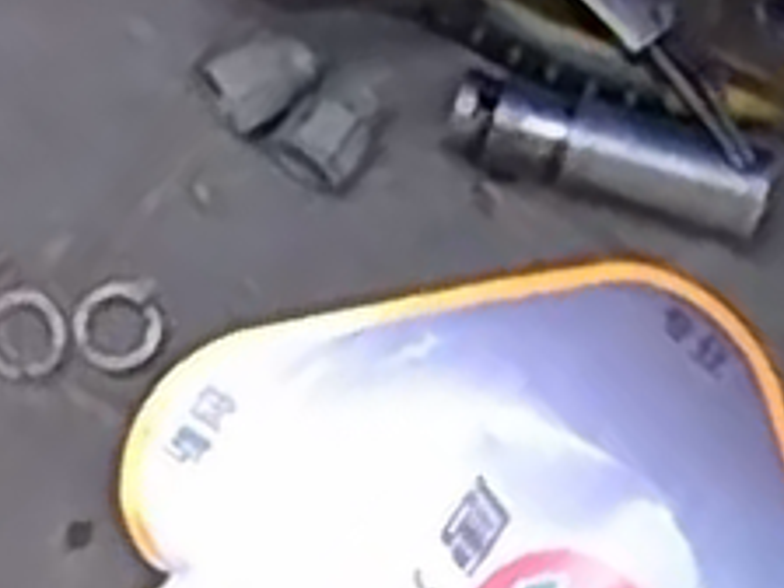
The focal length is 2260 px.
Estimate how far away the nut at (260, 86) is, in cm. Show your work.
Endpoints: (221, 120), (306, 43)
Actual span ≈ 2.8 cm
Apparent span = √((306 - 221)² + (120 - 43)²) = 115 px
Depth = focal length · actual span / apparent span = 2260 · 2.8 / 115 = 55.0 cm
